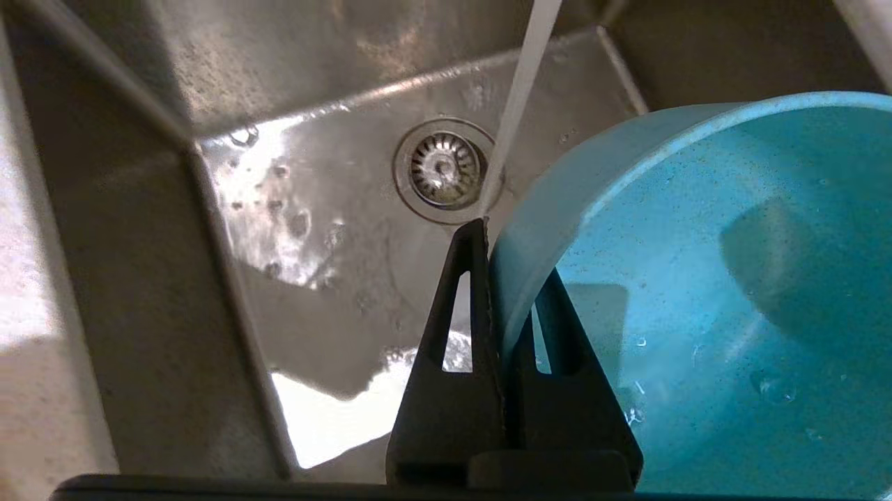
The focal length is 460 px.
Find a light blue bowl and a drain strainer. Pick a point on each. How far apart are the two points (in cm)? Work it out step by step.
Light blue bowl: pixel (707, 218), depth ~ 14.3 cm
Drain strainer: pixel (444, 150), depth ~ 47.2 cm
Gap in the image plane ~ 13.3 cm
Depth gap = 47.2 - 14.3 = 32.9 cm
Straight-line distance = sqrt(gap in the image plane**2 + depth gap**2) = sqrt(13.3**2 + 32.9**2) = 35.5 cm
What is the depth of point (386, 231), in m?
0.447
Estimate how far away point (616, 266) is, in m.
0.149
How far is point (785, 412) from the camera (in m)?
0.146
